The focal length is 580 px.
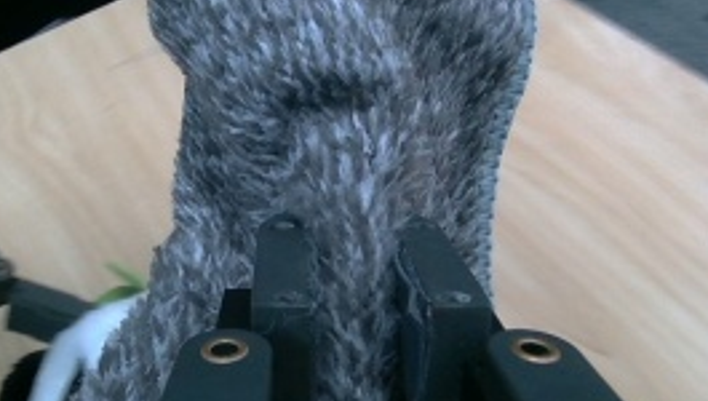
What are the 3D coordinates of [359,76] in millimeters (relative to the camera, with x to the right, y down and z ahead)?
(1, -20, 95)

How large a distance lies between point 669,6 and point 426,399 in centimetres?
160.3

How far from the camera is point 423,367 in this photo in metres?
0.079

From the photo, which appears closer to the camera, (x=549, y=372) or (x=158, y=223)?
(x=549, y=372)

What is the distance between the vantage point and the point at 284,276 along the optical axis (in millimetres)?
81

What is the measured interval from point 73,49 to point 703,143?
409 mm

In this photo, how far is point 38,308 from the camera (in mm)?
192

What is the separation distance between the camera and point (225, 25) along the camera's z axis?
97mm

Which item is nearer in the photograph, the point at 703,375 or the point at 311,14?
the point at 311,14

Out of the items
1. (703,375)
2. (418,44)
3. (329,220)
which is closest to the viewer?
(329,220)

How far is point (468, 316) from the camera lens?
0.252 feet

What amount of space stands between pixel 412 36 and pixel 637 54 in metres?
0.330

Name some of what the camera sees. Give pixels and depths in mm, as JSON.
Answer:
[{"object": "fuzzy grey sock", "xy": [340, 105], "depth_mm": 96}]

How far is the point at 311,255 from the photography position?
8.8 centimetres

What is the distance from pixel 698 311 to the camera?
285mm

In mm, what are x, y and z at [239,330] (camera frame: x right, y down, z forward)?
(-15, 16, 72)

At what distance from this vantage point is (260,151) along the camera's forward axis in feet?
0.330
